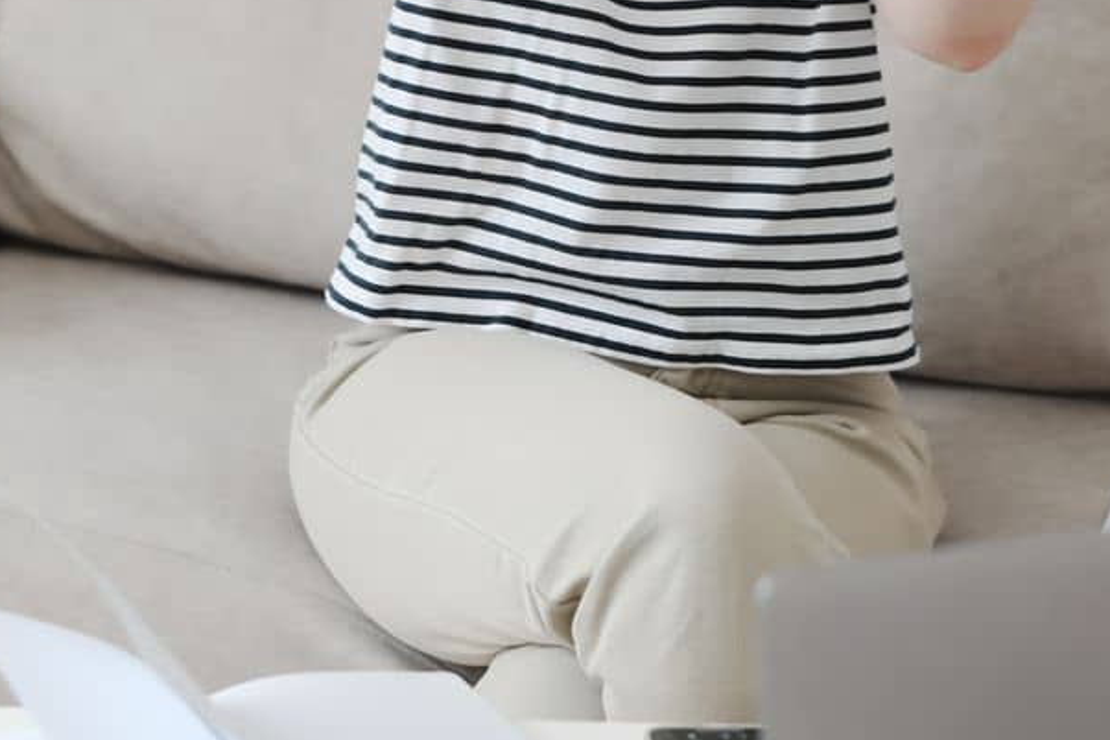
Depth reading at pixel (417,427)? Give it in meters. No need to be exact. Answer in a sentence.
From the viewpoint of this photo, pixel (417,427) is 2.2 m away.
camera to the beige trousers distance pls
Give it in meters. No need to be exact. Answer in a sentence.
The camera sees the beige trousers at a depth of 2.1 m.
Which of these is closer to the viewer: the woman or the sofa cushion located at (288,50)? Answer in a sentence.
Comparing how far the woman and the sofa cushion located at (288,50) are from the camera, the nearer is the woman.
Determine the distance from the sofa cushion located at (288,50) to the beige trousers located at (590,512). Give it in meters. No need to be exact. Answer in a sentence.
From the sofa cushion located at (288,50) to the beige trousers located at (590,512) it is 0.7 m.
